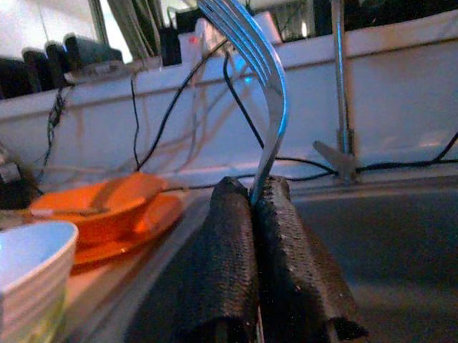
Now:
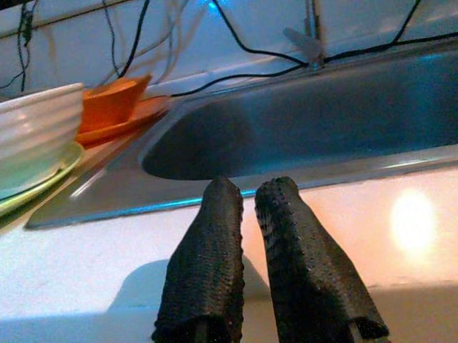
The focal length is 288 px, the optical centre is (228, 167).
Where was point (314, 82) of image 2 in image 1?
[344, 200]
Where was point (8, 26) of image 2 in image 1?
[45, 107]
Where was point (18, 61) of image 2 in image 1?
[47, 139]
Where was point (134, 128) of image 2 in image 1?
[138, 247]
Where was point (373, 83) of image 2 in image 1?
[414, 211]
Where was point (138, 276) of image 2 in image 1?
out of view
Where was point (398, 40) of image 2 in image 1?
[442, 158]
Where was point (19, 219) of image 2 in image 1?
out of view
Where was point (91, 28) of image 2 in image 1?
[118, 116]
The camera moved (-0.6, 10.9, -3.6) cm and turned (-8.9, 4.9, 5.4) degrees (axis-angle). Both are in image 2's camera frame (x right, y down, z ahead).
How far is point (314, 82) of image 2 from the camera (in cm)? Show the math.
Match in image 1: (344, 200)
Lens distortion: small
Without the rotation = (344, 200) rotated by (8.9, -4.9, -5.4) degrees = (316, 145)
Parallax in y = 145 - 82 = 63 px
Pixels from centre = 145 - 167 = -22 px
Depth = (focal length * move down - pixels from centre * move ahead) / parallax = (288 * 10.9 - (-22) * (-3.6)) / 63 = (3139.2 - 79.2) / 63 = 3060 / 63 = 48.6 cm
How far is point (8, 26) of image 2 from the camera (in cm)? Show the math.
Match in image 1: (45, 107)
Lens distortion: small
Without the rotation = (45, 107) rotated by (8.9, -4.9, -5.4) degrees = (-8, 74)
Parallax in y = 74 - 26 = 48 px
Pixels from centre = 74 - 167 = -93 px
Depth = (focal length * move down - pixels from centre * move ahead) / parallax = (288 * 10.9 - (-93) * (-3.6)) / 48 = (3139.2 - 334.8) / 48 = 2804.4 / 48 = 58.4 cm
